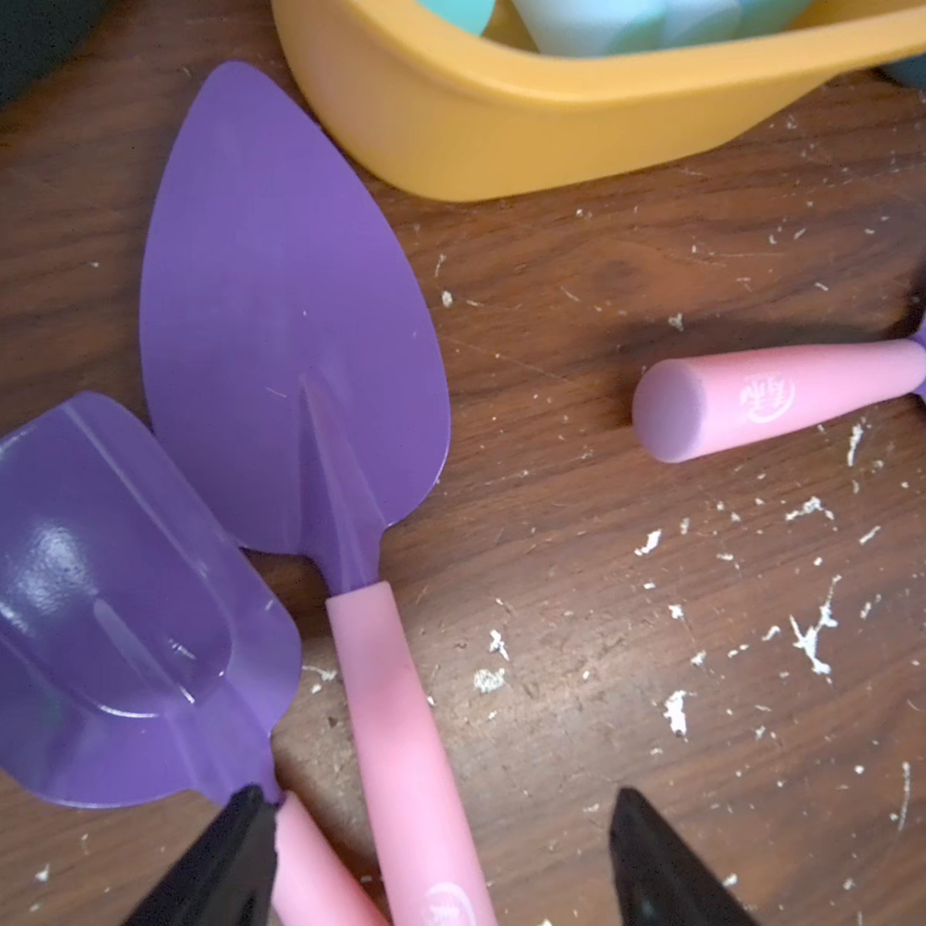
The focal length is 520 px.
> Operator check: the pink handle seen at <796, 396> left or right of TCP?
right
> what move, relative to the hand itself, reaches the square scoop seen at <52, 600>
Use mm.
left 83 millimeters, then up 19 millimeters, then forward 30 millimeters
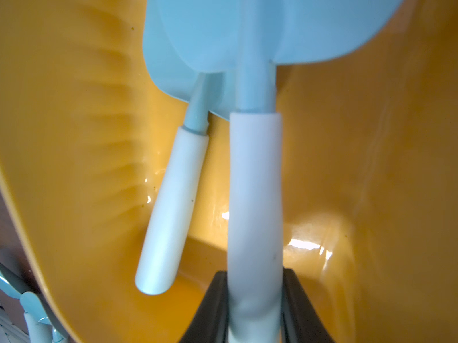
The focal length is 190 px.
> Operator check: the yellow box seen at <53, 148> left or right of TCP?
left
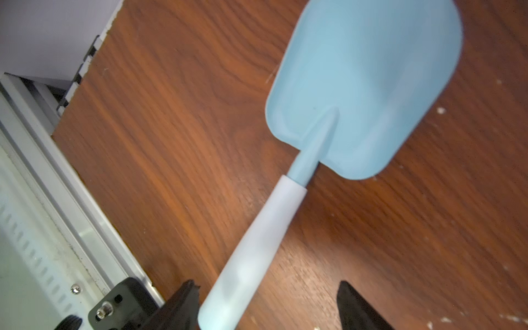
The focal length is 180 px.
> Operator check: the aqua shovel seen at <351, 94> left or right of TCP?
right
